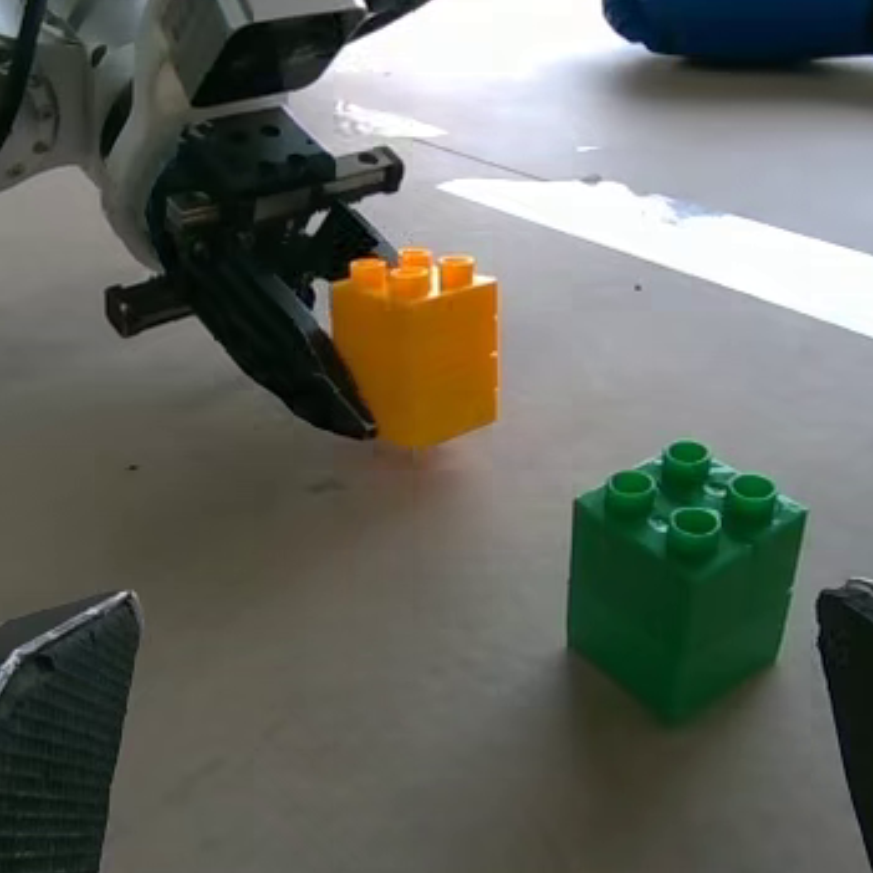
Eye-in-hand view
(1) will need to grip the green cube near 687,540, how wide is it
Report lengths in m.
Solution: 0.042
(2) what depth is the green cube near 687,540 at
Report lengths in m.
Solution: 0.170
